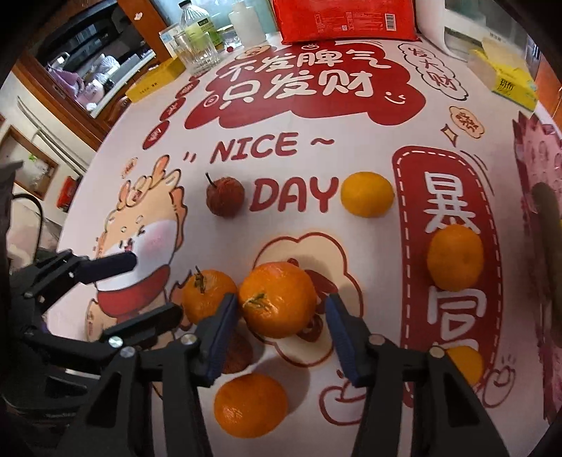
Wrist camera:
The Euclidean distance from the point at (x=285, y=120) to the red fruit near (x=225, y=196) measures 113 millimetres.
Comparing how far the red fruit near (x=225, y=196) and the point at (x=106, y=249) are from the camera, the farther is the point at (x=106, y=249).
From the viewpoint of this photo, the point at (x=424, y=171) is 143 millimetres away.
